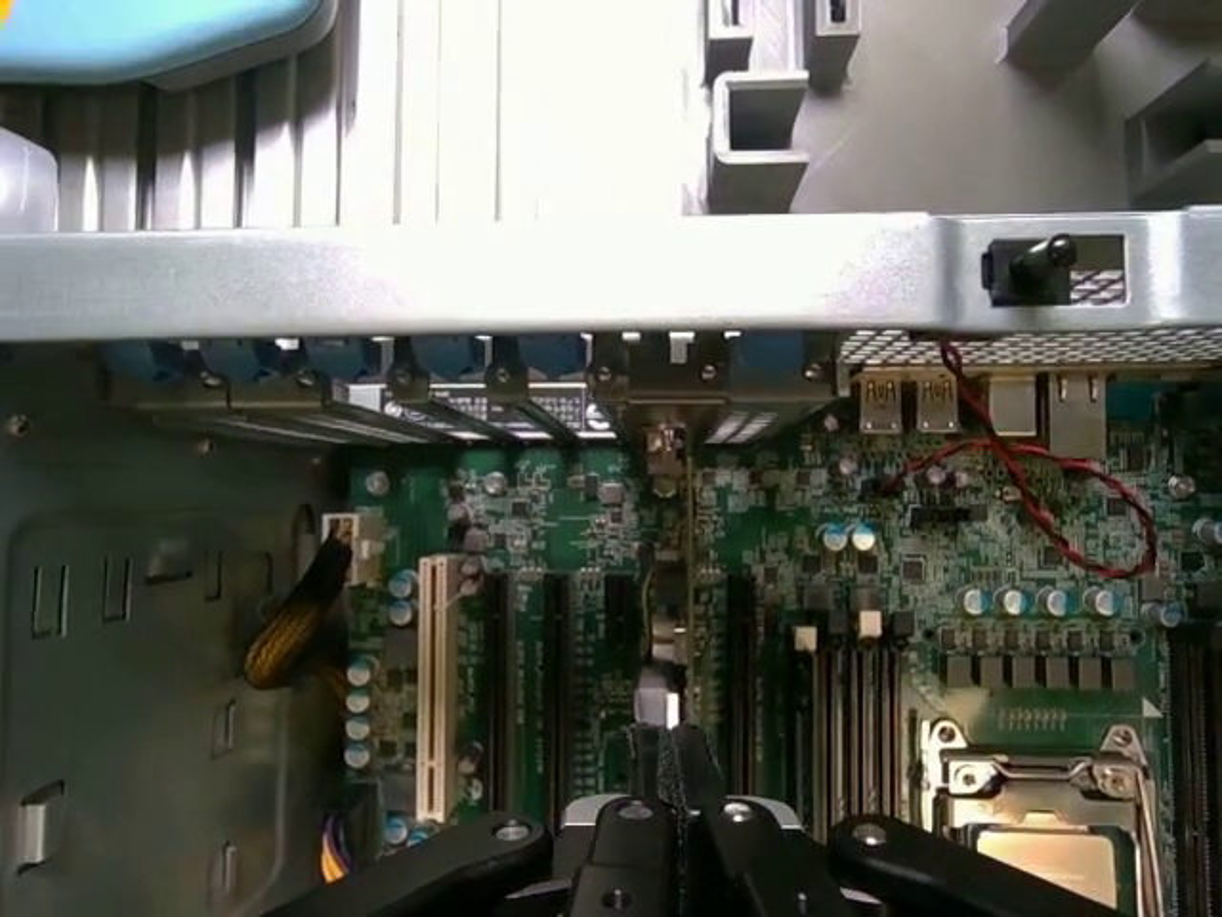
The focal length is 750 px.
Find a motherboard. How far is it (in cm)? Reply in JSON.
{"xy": [892, 650], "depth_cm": 24.2}
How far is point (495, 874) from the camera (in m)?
0.086
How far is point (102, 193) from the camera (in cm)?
29.2
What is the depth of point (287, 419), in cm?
17.9
